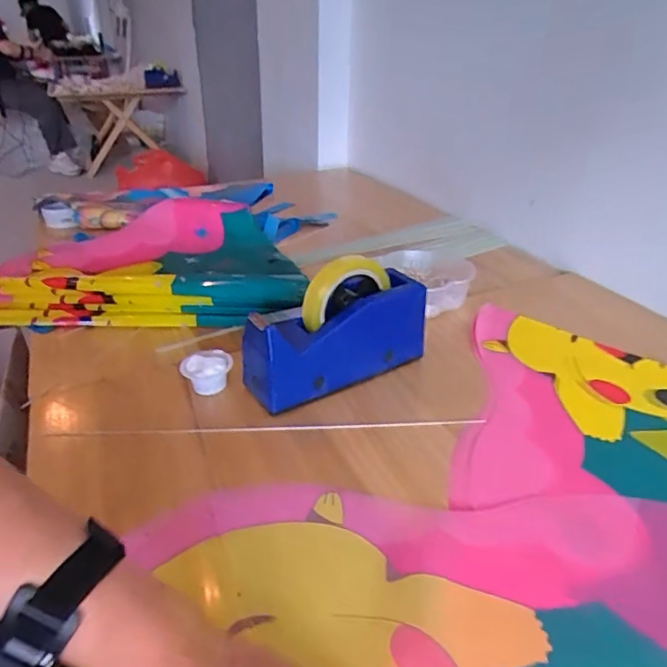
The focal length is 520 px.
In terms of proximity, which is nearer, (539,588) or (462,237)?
(539,588)

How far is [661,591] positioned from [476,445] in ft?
0.575

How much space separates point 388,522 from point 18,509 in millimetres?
257

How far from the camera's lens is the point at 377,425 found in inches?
20.28

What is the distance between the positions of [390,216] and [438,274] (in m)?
0.690

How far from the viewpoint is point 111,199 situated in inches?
45.01

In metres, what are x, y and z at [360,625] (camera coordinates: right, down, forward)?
(0.018, 0.193, 0.345)

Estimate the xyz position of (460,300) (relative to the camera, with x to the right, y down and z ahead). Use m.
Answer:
(0.174, -0.045, 0.714)

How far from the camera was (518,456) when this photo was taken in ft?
1.554

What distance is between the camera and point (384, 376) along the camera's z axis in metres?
0.590

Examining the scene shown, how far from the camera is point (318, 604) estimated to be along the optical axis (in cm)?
35.9

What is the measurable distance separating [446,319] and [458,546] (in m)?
0.362

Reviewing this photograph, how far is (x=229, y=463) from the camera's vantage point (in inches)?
19.14

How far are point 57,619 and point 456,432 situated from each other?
1.174 ft

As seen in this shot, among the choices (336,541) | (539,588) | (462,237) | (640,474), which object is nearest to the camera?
(539,588)

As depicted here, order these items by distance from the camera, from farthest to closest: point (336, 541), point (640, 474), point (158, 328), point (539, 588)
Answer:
point (158, 328)
point (640, 474)
point (336, 541)
point (539, 588)

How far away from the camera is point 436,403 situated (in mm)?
546

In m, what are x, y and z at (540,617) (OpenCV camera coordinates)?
(0.139, 0.190, 0.350)

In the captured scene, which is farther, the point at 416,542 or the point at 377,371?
the point at 377,371

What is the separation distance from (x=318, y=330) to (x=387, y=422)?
11.6 centimetres

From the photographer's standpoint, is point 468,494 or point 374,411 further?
point 374,411

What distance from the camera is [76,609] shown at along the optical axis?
0.890 feet

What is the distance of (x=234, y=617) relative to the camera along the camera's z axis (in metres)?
0.353
